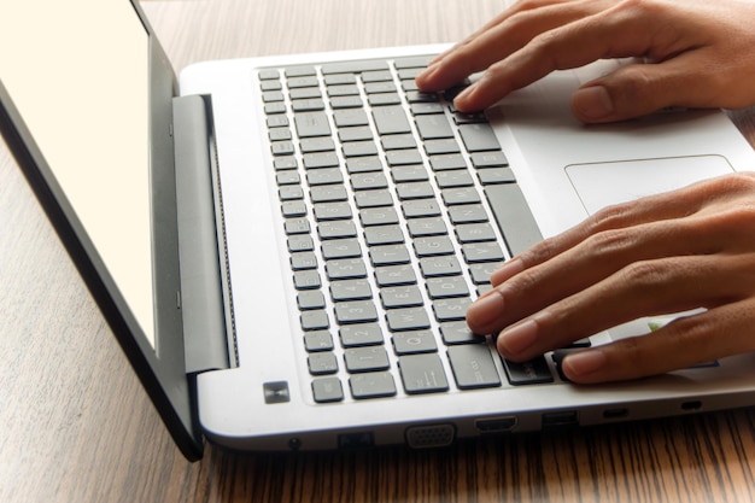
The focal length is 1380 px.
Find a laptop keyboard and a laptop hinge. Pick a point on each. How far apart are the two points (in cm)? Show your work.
Laptop keyboard: pixel (391, 228), depth ~ 124.1 cm
Laptop hinge: pixel (199, 239), depth ~ 123.9 cm
Gap in the image plane ~ 17.2 cm
Depth gap = 124.1 - 123.9 = 0.2 cm
Distance = sqrt(gap in the image plane**2 + depth gap**2) = sqrt(17.2**2 + 0.2**2) = 17.2 cm
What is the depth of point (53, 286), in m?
1.288
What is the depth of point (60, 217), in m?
0.976
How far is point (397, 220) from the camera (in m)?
1.250
